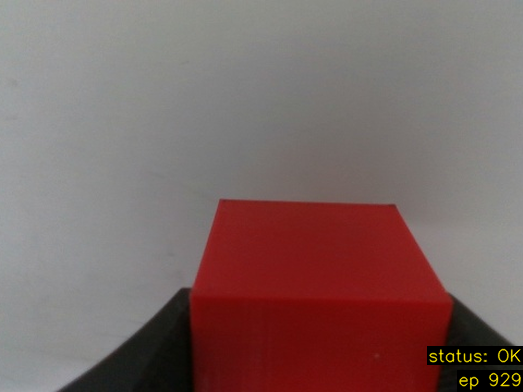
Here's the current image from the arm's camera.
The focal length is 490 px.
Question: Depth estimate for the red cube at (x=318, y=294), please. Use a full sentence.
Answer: The distance between the camera and the red cube at (x=318, y=294) comes out to 9.6 centimetres.

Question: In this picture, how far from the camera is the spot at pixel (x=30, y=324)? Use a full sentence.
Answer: The distance between the camera and the spot at pixel (x=30, y=324) comes out to 20.3 centimetres.

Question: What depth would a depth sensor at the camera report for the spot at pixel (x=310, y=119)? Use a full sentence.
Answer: The distance from the camera to the spot at pixel (x=310, y=119) is 17.3 centimetres.

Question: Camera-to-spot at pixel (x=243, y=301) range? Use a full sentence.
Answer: The spot at pixel (x=243, y=301) sits 9.6 centimetres from the camera.

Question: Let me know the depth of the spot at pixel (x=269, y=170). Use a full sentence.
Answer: Judging by eye, the spot at pixel (x=269, y=170) is 17.9 centimetres from the camera.

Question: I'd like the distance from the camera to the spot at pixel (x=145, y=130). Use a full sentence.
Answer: From the lens, the spot at pixel (x=145, y=130) is about 17.8 centimetres away.

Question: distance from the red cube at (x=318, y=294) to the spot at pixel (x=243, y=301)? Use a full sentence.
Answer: The real-world distance between the red cube at (x=318, y=294) and the spot at pixel (x=243, y=301) is approximately 1.5 centimetres.

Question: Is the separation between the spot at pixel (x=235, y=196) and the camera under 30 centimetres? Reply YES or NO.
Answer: YES

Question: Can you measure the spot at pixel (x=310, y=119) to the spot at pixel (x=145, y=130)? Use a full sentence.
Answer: The segment joining the spot at pixel (x=310, y=119) and the spot at pixel (x=145, y=130) has a length of 5.9 centimetres.

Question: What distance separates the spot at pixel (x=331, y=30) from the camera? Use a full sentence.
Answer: Judging by eye, the spot at pixel (x=331, y=30) is 16.6 centimetres from the camera.

